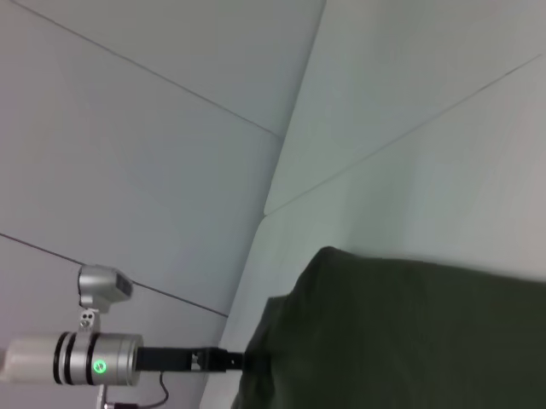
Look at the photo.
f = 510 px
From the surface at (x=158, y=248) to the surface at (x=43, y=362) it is 44.2 cm.
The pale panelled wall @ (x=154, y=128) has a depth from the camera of 99.9 cm.
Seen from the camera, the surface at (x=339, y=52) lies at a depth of 98.2 cm.
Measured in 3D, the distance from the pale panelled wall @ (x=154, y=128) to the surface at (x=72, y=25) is 23.8 cm.
